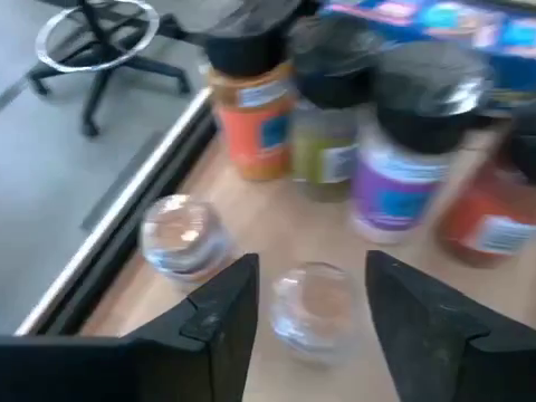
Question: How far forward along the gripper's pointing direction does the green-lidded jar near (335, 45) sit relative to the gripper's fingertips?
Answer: 66 mm

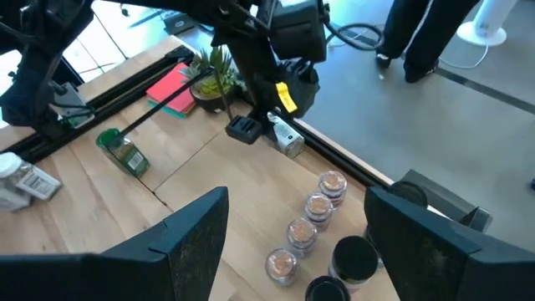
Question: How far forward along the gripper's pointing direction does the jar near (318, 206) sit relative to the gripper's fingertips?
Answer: 218 mm

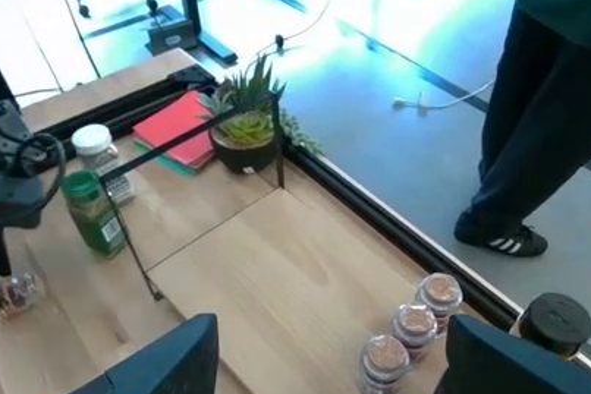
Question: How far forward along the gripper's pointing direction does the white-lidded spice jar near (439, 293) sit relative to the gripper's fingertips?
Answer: 287 mm

